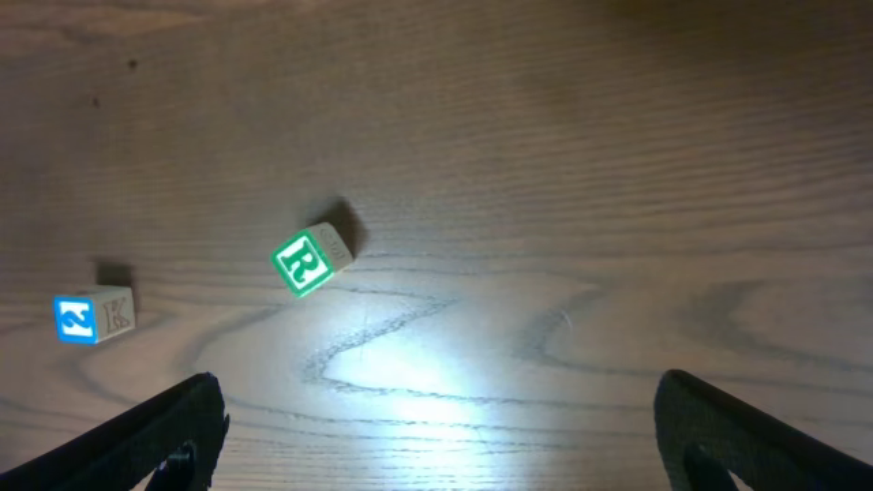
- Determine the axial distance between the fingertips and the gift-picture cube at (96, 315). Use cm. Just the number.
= 16
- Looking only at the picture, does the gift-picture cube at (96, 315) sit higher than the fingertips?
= yes
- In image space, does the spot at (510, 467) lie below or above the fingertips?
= below
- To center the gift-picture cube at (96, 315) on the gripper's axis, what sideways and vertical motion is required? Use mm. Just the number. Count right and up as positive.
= -212, -84
